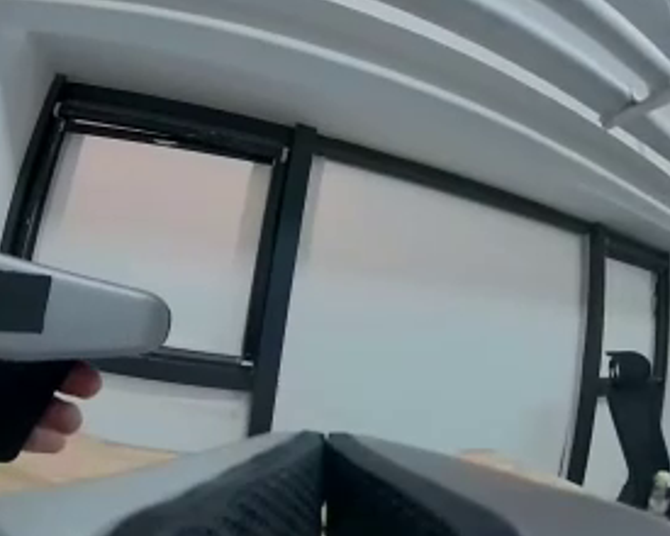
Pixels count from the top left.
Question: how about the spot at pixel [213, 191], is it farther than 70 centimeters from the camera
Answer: Yes

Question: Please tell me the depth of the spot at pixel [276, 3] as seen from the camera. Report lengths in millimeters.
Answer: About 974 millimeters from the camera.

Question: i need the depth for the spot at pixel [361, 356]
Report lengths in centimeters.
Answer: 138.8 centimeters, roughly.

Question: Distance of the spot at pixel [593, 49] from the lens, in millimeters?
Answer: Somewhere near 1004 millimeters.

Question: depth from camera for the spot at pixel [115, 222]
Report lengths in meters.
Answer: Close to 1.139 meters.

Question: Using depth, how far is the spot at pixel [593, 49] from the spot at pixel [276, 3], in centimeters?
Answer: approx 108.3 centimeters

